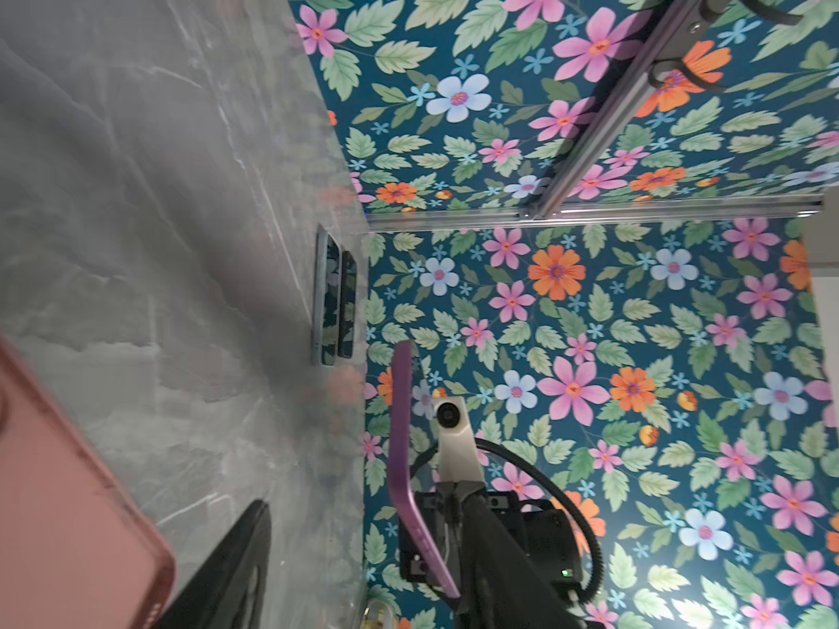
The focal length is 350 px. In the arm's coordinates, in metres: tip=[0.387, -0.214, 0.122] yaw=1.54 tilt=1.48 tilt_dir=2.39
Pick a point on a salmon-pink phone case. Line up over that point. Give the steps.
Salmon-pink phone case: at (24, 542)
Spot straight below the gripper: (18, 516)
Gap right in the image: about 0.005 m
Gap up in the image: about -0.008 m
Image right, in the arm's axes = (cos(yaw), sin(yaw)) = (cos(1.54), sin(1.54)) = (0.031, 1.000)
Image up, in the arm's axes = (-sin(yaw), cos(yaw)) = (-1.000, 0.031)
Move = gap right * image right + gap up * image up = 0.005 * (0.031, 1.000) + (-0.008) * (-1.000, 0.031) = (0.008, 0.005) m
Goal = tip + move = (0.387, -0.214) + (0.008, 0.005) = (0.395, -0.209) m
Length of the move = sqrt(0.008^2 + 0.005^2) = 0.009 m
Lined up already (within 0.02 m)? 0.009 < 0.02, so yes
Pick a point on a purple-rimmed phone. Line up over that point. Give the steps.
Purple-rimmed phone: at (401, 496)
Spot straight below the gripper: (18, 516)
Gap right in the image: about 0.048 m
Gap up in the image: about 0.002 m
Image right, in the arm's axes = (cos(yaw), sin(yaw)) = (cos(1.54), sin(1.54)) = (0.031, 1.000)
Image up, in the arm's axes = (-sin(yaw), cos(yaw)) = (-1.000, 0.031)
Move = gap right * image right + gap up * image up = 0.048 * (0.031, 1.000) + 0.002 * (-1.000, 0.031) = (-0.001, 0.048) m
Goal = tip + move = (0.387, -0.214) + (-0.001, 0.048) = (0.386, -0.166) m
Length of the move = sqrt((-0.001)^2 + 0.048^2) = 0.048 m
Lined up already (within 0.02 m)? 0.048 >= 0.02, so no
